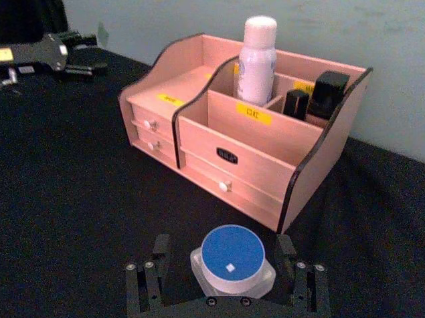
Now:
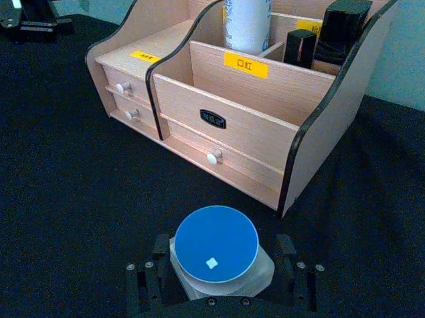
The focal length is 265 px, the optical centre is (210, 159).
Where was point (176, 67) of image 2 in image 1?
[196, 110]
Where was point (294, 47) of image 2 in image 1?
[292, 103]
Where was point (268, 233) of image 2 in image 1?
[269, 250]
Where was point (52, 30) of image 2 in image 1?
[91, 73]
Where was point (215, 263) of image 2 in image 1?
[233, 268]
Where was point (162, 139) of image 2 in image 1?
[179, 168]
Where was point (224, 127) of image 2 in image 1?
[236, 162]
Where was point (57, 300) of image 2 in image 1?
[98, 299]
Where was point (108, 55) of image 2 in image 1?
[137, 96]
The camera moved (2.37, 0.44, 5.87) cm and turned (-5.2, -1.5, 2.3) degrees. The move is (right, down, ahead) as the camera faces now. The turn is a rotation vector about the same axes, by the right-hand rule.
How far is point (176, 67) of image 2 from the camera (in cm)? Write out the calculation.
Same point in image 1: (196, 110)
Lens distortion: small
Corrected for the turn = (196, 110) rotated by (5.2, 1.5, -2.3) degrees = (200, 85)
Disparity in x = 200 - 176 = 24 px
Pixels from centre = 200 - 210 = -10 px
Depth = (focal length * move right - pixels from centre * move ahead) / disparity = (265 * 2.37 - (-10) * 5.87) / 24 = (628.05 - (-58.7)) / 24 = 686.75 / 24 = 28.6 cm
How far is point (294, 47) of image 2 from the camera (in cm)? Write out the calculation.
Same point in image 1: (292, 103)
Lens distortion: small
Corrected for the turn = (292, 103) rotated by (5.2, 1.5, -2.3) degrees = (299, 73)
Disparity in y = 73 - 47 = 26 px
Pixels from centre = 73 - 159 = -86 px
Depth = (focal length * move down - pixels from centre * move ahead) / disparity = (265 * 0.44 - (-86) * 5.87) / 26 = (116.6 - (-504.82)) / 26 = 621.42 / 26 = 23.9 cm
